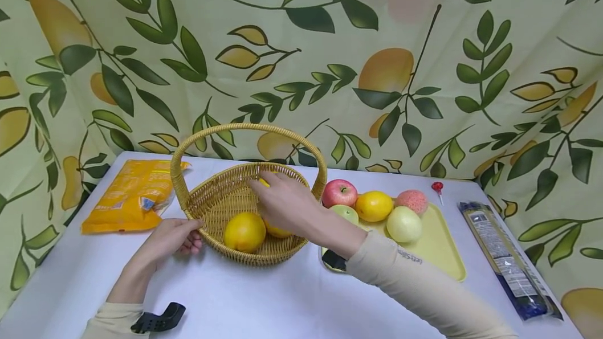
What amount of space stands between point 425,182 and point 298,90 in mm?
467

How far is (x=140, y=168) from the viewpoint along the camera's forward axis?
591mm

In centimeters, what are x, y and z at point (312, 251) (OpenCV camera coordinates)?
(2.2, 18.8, 54.3)

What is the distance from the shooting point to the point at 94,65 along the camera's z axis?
1.682 feet

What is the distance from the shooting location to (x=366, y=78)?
1.757ft

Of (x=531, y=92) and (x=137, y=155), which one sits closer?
(x=531, y=92)

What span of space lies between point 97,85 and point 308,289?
0.634m

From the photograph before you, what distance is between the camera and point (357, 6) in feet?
1.398

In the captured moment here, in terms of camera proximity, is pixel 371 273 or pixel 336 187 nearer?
pixel 371 273

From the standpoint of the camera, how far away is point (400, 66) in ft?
1.644

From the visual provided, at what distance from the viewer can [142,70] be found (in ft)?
1.738

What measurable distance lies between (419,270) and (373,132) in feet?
1.291

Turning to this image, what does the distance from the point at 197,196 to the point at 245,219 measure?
125mm

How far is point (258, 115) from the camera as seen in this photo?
1.957 feet

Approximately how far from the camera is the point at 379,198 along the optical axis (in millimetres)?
597

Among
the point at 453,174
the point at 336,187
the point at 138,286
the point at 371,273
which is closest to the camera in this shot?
the point at 371,273

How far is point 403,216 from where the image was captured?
57.1 centimetres

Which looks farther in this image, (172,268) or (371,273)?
(172,268)

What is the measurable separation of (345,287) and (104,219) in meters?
0.486

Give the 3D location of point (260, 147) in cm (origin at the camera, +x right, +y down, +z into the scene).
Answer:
(-10.6, -6.4, 68.2)

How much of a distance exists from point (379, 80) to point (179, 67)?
39.6 centimetres

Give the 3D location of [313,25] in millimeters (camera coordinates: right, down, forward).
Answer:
(21, -270, 447)

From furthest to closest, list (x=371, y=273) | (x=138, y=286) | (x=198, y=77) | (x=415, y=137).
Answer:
1. (x=415, y=137)
2. (x=198, y=77)
3. (x=138, y=286)
4. (x=371, y=273)
